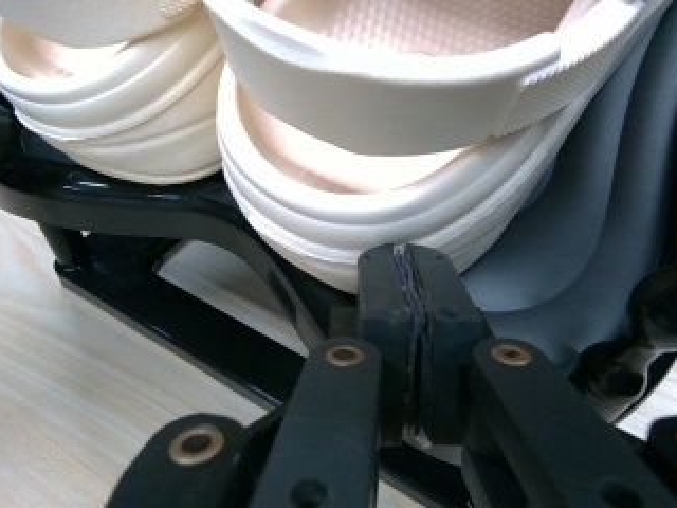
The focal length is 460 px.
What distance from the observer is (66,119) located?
0.438ft

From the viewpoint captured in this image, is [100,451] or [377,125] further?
[100,451]

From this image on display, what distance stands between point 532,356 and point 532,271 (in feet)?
0.26

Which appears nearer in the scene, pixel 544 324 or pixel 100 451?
pixel 544 324

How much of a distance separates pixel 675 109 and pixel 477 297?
0.10 m

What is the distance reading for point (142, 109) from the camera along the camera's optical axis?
131mm

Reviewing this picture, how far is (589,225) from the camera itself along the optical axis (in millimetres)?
144

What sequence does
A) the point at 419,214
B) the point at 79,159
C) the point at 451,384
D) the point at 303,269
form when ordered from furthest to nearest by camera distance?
the point at 79,159
the point at 303,269
the point at 419,214
the point at 451,384

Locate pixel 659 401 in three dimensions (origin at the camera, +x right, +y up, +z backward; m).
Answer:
(0.173, -0.079, -0.239)

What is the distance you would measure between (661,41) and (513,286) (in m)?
0.12

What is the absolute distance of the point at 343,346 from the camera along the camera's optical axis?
7.1cm

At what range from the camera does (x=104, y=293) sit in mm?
257

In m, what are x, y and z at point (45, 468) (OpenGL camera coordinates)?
(-0.127, -0.093, -0.205)

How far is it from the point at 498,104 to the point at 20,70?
0.443ft

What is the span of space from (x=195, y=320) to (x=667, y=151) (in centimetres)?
22.1

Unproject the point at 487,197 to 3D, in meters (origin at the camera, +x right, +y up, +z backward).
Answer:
(0.037, 0.014, -0.113)

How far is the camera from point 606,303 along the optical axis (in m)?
0.13

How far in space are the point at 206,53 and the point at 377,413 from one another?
0.11 meters

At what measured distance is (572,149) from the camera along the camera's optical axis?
0.501 ft

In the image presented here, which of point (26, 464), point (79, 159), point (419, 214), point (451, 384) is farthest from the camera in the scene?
point (26, 464)

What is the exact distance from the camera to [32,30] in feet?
0.41

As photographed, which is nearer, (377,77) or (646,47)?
(377,77)

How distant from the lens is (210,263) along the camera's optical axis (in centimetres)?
28.9
